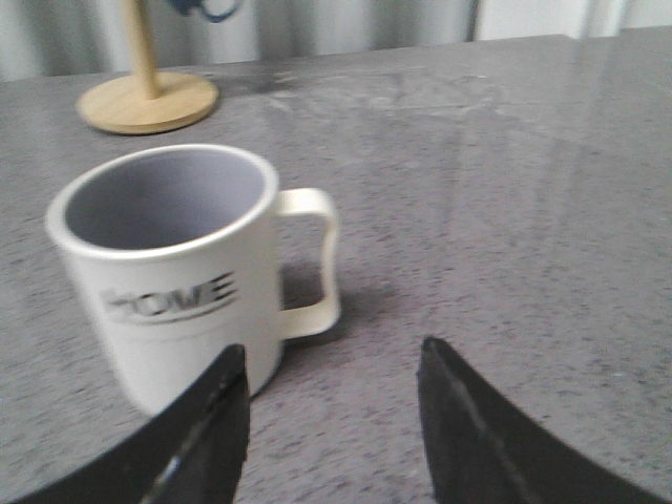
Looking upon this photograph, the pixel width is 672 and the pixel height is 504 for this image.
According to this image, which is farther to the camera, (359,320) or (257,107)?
(257,107)

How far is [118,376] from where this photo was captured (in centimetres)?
24.9

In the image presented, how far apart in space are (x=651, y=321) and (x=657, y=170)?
173 millimetres

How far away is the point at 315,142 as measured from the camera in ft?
1.452

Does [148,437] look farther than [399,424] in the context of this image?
No

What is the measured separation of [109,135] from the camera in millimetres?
463

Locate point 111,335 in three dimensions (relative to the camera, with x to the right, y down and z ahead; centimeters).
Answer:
(-8.5, 3.7, 20.1)

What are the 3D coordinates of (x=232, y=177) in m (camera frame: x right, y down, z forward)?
(-0.044, -0.027, 0.229)

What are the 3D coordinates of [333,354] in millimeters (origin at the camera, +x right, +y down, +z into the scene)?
(0, 57, 256)

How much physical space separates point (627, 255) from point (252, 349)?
0.231 meters

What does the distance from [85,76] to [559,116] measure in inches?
19.80

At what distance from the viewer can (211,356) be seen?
20.9 cm

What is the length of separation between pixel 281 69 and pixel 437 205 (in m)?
0.315

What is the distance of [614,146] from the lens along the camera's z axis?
42.3 centimetres

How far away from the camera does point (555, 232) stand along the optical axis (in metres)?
0.332

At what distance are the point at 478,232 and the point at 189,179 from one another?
0.618 feet

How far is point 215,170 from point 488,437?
18.4 centimetres

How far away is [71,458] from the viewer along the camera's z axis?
0.707 ft

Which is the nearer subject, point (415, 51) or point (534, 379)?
point (534, 379)

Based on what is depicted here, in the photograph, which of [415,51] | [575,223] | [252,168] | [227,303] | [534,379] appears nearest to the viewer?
[227,303]

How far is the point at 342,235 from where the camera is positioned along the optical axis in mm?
335

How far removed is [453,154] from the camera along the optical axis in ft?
1.371

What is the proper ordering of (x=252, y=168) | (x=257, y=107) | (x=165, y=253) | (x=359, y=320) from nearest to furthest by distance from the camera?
(x=165, y=253) → (x=252, y=168) → (x=359, y=320) → (x=257, y=107)
